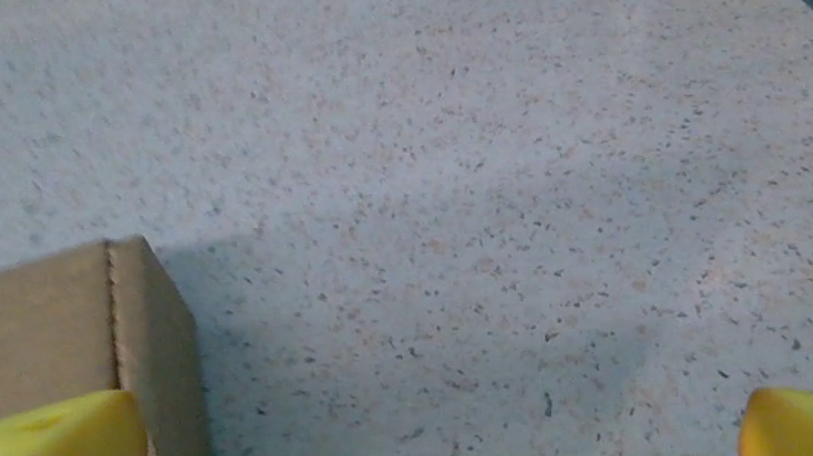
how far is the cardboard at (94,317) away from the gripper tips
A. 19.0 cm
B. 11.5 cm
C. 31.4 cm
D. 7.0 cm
B
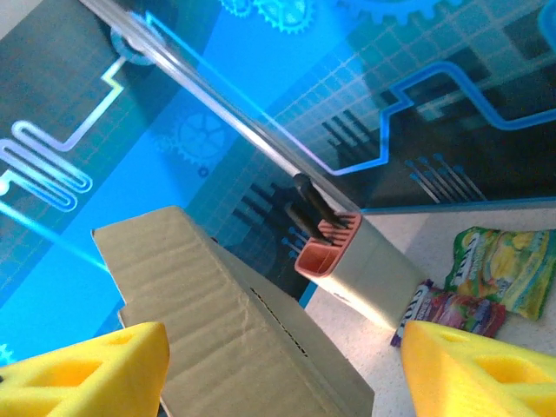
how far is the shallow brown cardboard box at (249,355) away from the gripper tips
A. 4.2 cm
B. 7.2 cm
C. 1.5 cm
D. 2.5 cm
B
